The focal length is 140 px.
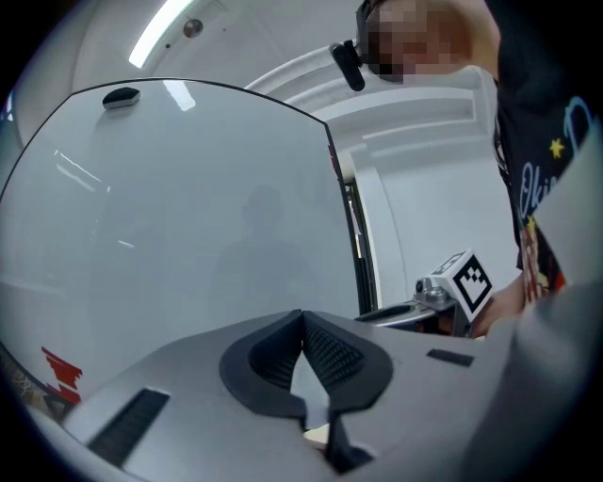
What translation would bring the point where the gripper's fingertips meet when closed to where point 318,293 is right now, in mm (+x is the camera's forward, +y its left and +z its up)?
(168, -27, -53)

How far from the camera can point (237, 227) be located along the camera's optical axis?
9.21 inches

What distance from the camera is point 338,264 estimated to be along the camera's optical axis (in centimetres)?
32.1

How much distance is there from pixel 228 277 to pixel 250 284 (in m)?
0.04

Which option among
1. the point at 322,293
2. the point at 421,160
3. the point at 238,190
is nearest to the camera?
the point at 238,190

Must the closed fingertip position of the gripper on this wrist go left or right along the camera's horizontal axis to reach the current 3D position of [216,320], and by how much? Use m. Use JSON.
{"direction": "left", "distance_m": 0.137}

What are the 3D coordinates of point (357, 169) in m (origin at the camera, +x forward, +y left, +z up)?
(0.684, -0.299, 0.382)

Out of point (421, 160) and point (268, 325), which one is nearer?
point (268, 325)

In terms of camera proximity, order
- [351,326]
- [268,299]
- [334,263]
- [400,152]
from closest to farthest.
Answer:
[351,326]
[268,299]
[334,263]
[400,152]

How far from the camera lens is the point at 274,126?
34.5 cm

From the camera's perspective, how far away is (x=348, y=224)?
0.37 meters

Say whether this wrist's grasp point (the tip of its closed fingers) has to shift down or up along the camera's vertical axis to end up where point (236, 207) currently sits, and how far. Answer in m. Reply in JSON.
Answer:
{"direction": "up", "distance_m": 0.114}

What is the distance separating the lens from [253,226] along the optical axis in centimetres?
24.9

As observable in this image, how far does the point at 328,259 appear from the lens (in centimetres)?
31.1

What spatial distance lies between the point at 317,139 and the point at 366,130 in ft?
2.05

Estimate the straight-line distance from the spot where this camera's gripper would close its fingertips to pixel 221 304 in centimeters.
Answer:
15.9

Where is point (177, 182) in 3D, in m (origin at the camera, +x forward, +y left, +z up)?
(0.193, 0.219, 0.105)

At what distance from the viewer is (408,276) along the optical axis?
52.3cm

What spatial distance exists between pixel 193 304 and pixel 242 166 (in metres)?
0.27

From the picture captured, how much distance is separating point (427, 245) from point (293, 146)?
0.67m

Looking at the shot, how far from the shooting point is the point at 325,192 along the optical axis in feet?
1.20

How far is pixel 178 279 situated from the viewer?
6.59 inches

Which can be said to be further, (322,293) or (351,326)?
(322,293)

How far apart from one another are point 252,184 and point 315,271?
0.22 metres

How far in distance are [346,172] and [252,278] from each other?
2.987 feet

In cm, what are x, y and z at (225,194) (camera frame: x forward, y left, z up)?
(23.6, 13.9, 8.6)

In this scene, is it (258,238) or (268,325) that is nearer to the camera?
(268,325)
